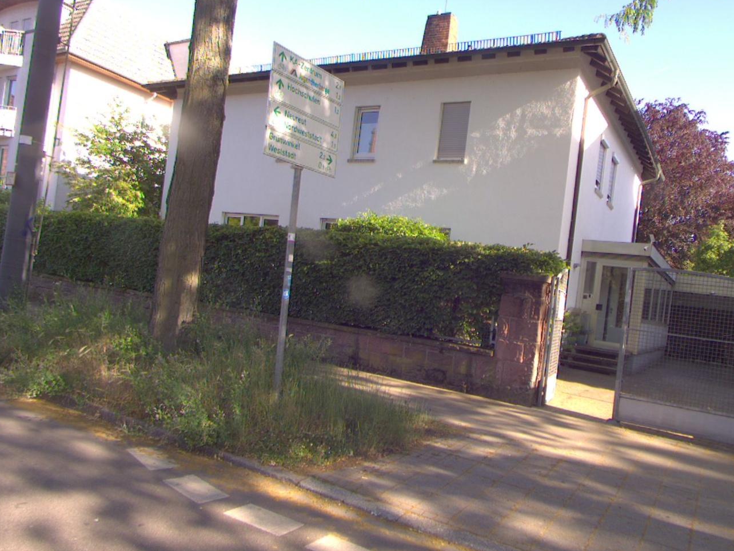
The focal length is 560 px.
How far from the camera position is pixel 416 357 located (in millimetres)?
8593

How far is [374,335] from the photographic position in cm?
904

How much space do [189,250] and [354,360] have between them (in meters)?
3.55

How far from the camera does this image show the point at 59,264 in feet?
47.0

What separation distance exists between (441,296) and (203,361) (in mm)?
3487

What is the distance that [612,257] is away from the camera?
1375cm

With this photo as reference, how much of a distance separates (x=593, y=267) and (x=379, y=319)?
8818 mm

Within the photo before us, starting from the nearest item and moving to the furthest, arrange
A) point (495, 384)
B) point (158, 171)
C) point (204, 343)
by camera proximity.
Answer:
point (204, 343) → point (495, 384) → point (158, 171)

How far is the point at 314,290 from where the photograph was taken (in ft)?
32.2

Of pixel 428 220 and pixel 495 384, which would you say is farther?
pixel 428 220

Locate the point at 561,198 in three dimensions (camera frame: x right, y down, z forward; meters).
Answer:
(4.43, -1.69, 12.50)

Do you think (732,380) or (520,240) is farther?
(732,380)

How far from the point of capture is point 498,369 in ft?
25.8

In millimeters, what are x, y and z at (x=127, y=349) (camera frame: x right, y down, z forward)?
(-2611, 798, 6510)

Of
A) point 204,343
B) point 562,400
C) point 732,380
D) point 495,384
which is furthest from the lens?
point 732,380

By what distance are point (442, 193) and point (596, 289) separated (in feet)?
15.1

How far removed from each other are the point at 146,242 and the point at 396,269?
242 inches

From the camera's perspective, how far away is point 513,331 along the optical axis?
777 cm

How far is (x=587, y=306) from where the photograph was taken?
553 inches

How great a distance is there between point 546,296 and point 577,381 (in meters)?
3.97

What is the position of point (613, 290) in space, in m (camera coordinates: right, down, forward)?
(7.11, 0.41, 15.58)

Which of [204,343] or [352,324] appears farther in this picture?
[352,324]

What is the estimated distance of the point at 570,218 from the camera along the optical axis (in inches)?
511
